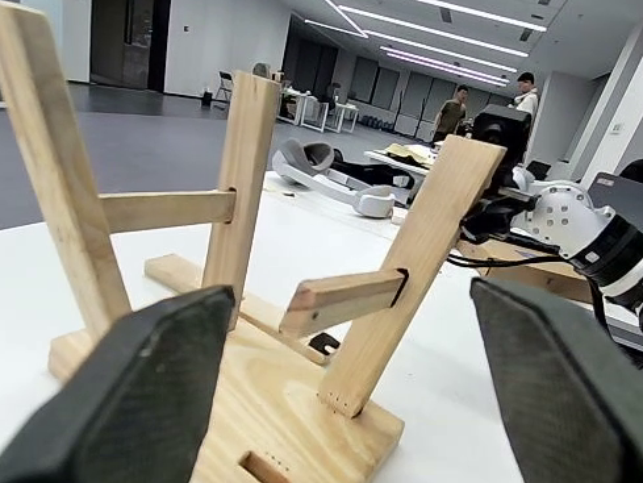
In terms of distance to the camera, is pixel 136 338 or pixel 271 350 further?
pixel 271 350

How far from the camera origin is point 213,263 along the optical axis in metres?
0.325

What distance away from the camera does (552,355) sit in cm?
6.1

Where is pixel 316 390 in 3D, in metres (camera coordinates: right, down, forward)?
(-0.004, 0.116, 0.301)

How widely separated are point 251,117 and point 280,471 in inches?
9.08

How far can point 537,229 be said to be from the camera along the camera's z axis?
1.234 ft

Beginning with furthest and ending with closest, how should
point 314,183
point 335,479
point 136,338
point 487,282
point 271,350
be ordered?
point 314,183 → point 271,350 → point 335,479 → point 487,282 → point 136,338

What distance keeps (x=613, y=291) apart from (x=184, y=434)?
1.370ft

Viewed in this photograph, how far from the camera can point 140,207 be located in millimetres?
237

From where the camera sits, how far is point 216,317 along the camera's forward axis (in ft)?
0.292

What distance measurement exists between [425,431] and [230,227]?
237mm

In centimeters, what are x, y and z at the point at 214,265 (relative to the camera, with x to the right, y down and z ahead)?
(-8.6, 2.0, 32.4)

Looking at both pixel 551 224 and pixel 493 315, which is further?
pixel 551 224

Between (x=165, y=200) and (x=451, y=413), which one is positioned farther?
(x=451, y=413)

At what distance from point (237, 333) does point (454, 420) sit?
0.694 ft

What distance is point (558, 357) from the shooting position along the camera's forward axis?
0.198 ft

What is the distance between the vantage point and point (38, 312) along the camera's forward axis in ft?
1.175

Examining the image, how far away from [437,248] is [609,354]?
0.668ft

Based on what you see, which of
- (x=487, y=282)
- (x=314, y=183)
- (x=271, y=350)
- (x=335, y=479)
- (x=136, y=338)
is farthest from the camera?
(x=314, y=183)

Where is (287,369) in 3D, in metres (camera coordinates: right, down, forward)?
(-0.028, 0.104, 0.316)

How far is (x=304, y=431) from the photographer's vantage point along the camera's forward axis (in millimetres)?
263

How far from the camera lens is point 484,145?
24.7cm

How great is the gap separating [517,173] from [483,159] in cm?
12.7
